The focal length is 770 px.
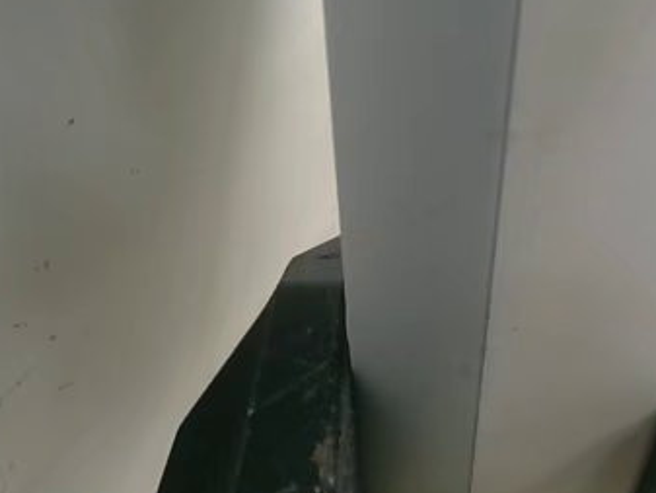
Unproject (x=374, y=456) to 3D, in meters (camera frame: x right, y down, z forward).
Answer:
(0.004, 0.019, 0.071)

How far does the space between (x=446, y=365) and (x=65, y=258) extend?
0.082 metres

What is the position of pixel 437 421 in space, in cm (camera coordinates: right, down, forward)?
(0.9, 1.5, 6.4)

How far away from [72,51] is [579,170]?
0.078 metres

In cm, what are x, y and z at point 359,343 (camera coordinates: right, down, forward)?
(0.3, 0.8, 6.3)

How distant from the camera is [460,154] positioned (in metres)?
0.050

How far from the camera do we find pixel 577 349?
0.190 ft

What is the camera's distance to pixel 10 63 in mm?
95

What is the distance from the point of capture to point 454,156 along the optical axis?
1.98 inches

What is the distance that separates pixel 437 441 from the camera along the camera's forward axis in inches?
2.60

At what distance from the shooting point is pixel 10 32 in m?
0.092

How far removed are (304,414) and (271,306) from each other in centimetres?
1.4

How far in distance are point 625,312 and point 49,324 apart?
0.322 feet

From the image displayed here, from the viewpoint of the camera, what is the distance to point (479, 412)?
6.2 centimetres

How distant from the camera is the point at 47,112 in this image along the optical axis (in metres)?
0.106

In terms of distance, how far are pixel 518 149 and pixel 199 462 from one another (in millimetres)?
34

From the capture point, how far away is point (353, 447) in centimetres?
6.8
